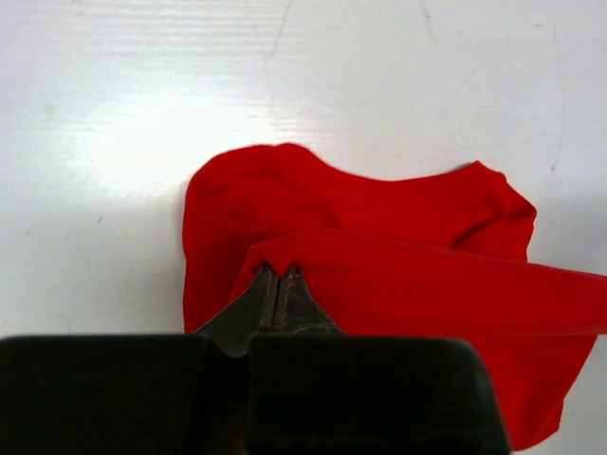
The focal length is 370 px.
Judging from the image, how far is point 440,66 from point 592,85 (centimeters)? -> Taking depth into account, point 440,66 and point 592,85 are 15.3 centimeters apart.
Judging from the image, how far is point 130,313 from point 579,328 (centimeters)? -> Taking depth into account, point 130,313 and point 579,328 are 25.7 centimeters apart.
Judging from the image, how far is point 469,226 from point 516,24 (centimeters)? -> Taking depth into account, point 469,226 and point 516,24 are 16.3 centimeters apart.
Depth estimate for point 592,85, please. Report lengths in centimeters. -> Along the camera's viewing axis, point 592,85 is 31.6 centimeters out.
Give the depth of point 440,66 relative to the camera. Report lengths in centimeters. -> From the lens, point 440,66 is about 27.3 centimeters away.
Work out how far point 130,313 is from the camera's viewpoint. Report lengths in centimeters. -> Point 130,313 has a depth from the camera of 22.9 centimeters.
